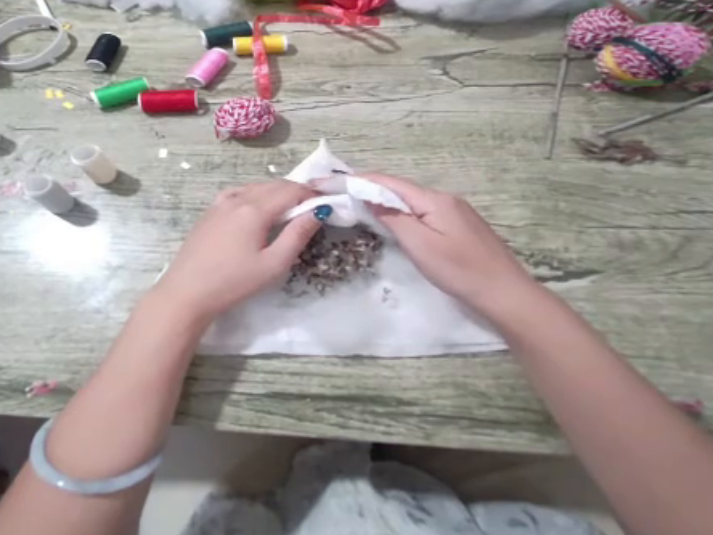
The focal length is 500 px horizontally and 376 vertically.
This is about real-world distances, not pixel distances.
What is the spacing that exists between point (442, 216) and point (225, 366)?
18.9cm

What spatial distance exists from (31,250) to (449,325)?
308 mm

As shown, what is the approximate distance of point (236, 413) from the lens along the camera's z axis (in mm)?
357

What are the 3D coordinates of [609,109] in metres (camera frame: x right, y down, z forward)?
(0.221, -0.185, 0.480)

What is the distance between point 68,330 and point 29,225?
0.370ft

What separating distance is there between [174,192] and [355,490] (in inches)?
12.25

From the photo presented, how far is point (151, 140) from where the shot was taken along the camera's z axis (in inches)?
15.70

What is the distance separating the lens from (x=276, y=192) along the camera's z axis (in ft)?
1.063

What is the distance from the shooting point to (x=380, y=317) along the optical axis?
1.242 feet

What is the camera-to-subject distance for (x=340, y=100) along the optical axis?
44.0 centimetres

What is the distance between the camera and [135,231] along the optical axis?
1.237 ft

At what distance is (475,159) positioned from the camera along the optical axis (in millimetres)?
440

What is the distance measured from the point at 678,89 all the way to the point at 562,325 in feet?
1.151

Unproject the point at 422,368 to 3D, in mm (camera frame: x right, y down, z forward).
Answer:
(37, 79, 385)

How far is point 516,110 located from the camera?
463 mm

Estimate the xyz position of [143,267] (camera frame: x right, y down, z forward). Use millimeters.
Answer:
(-156, 6, 373)

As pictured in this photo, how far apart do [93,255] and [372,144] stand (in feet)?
0.845

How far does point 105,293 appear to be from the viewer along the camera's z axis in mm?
359
